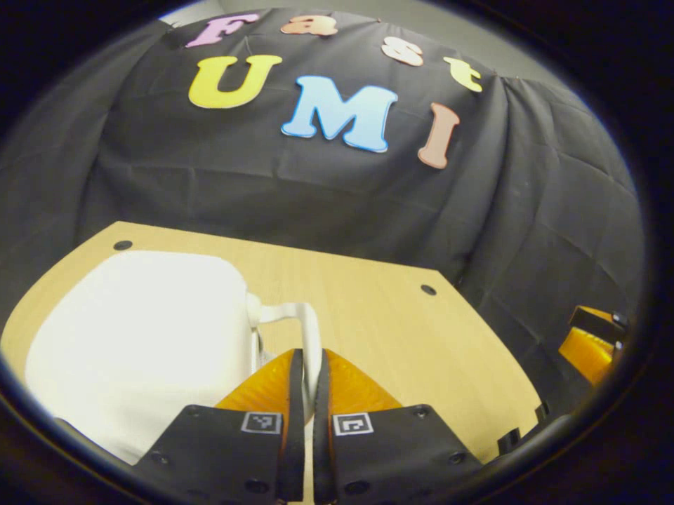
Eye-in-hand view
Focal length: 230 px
In camera coordinates, the point at (204, 214) has a depth of 800 mm.
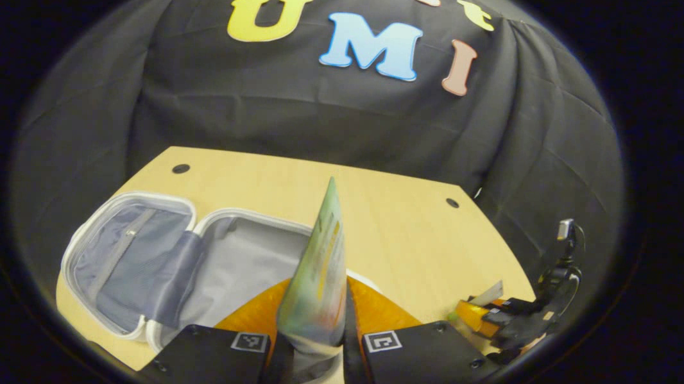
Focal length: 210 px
In camera coordinates, the point at (207, 145) has a depth of 839 mm.
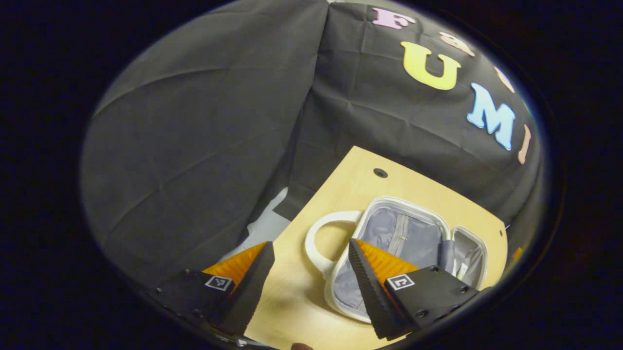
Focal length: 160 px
In camera coordinates, the point at (331, 89) has a depth of 842 mm.
